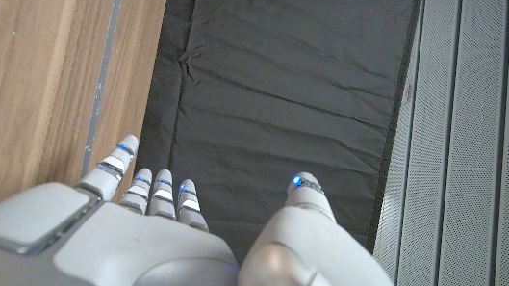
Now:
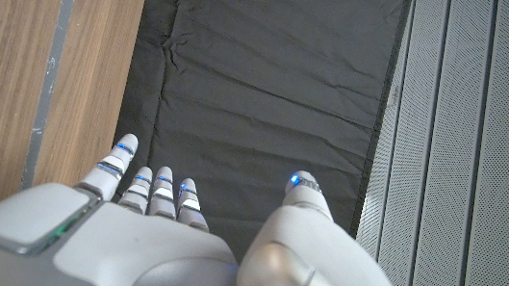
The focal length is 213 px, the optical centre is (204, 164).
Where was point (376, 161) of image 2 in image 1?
[393, 161]
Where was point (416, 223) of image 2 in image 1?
[438, 223]
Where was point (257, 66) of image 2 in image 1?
[269, 73]
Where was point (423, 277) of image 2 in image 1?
[449, 279]
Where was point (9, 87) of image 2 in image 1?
[72, 113]
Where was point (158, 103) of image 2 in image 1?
[176, 114]
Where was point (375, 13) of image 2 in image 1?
[385, 14]
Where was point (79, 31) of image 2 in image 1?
[117, 57]
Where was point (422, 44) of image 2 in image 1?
[435, 40]
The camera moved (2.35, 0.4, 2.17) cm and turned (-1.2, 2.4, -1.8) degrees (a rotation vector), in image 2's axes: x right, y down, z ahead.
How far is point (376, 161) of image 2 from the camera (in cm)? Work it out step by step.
In image 1: (393, 161)
Lens distortion: small
Without the rotation = (393, 161) rotated by (1.2, -2.4, 1.8) degrees = (378, 162)
Disparity in x = 378 - 376 = 2 px, too small to triangulate
Estimated depth: about 144.1 cm
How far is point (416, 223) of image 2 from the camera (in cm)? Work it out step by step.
In image 1: (438, 223)
Lens distortion: small
Without the rotation = (438, 223) rotated by (1.2, -2.4, 1.8) degrees = (416, 223)
Disparity in x = 416 - 416 = 0 px, too small to triangulate
Estimated depth: about 115.4 cm
